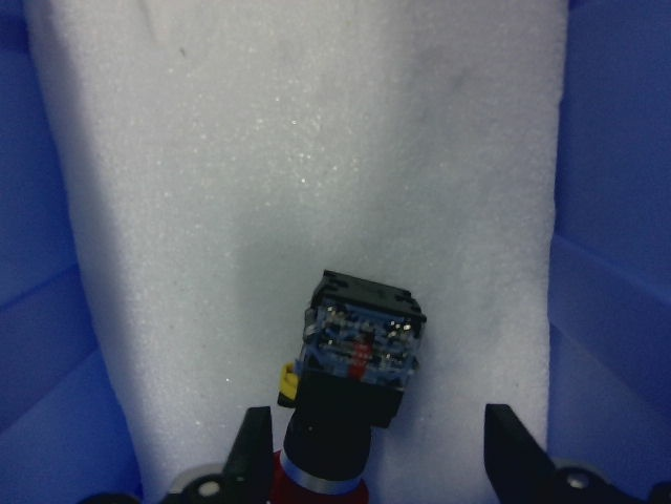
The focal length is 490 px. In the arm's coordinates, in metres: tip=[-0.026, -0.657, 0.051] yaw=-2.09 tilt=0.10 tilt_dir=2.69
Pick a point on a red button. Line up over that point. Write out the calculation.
Red button: at (356, 369)
Spot straight below the gripper: (376, 428)
Error right in the image ≈ -0.006 m
Error up in the image ≈ 0.023 m
Image right, in the arm's axes = (cos(yaw), sin(yaw)) = (cos(-2.09), sin(-2.09)) = (-0.496, -0.868)
Image up, in the arm's axes = (-sin(yaw), cos(yaw)) = (0.868, -0.496)
Move = error right × image right + error up × image up = -0.006 × (-0.496, -0.868) + 0.023 × (0.868, -0.496) = (0.023, -0.006) m
New position = tip + move = (-0.026, -0.657) + (0.023, -0.006) = (-0.003, -0.663) m
Length of the move = √(0.023² + (-0.006)²) = 0.024 m
Lined up already (within 0.02 m)? 0.024 ≥ 0.02, so no
